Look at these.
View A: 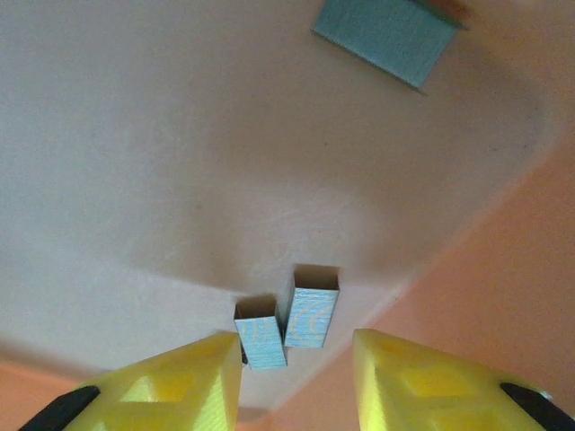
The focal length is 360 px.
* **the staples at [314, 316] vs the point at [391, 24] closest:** The point at [391, 24]
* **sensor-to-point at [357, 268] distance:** 9.8 cm
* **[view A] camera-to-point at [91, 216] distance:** 8.9 cm
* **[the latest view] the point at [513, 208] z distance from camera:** 8.3 cm
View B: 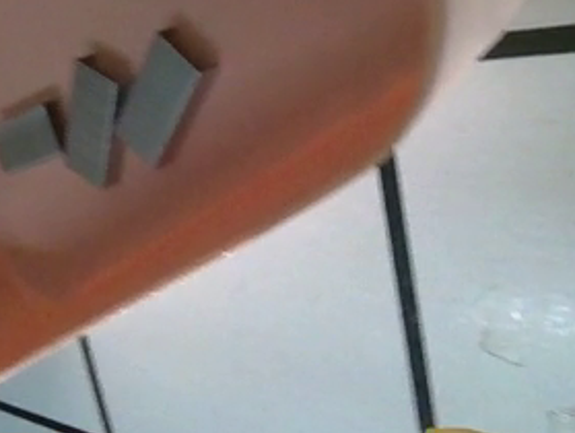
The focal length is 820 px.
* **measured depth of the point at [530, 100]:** 12.1 cm
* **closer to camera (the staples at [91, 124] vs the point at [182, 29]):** The point at [182, 29]
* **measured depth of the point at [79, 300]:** 20.1 cm
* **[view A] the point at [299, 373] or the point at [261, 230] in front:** The point at [261, 230]
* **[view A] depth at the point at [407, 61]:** 6.7 cm
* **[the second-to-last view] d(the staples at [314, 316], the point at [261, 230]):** 2.9 cm
